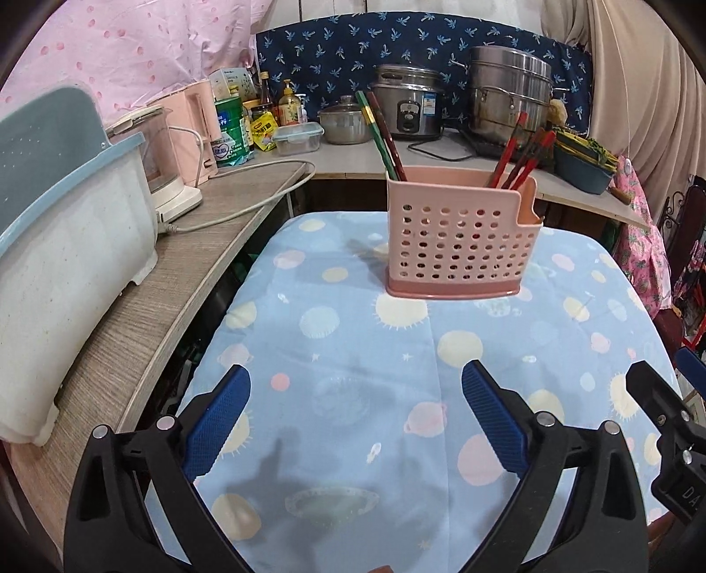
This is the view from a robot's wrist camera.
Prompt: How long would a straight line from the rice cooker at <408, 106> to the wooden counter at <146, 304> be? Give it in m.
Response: around 0.820 m

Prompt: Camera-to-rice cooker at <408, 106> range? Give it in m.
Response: around 0.680 m

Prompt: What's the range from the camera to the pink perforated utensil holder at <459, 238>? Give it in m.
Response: around 0.267 m

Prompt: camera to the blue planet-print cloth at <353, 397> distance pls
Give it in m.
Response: around 0.237 m

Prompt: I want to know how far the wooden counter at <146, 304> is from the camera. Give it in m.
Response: around 0.248 m

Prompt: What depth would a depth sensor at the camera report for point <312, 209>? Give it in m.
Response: around 0.748 m

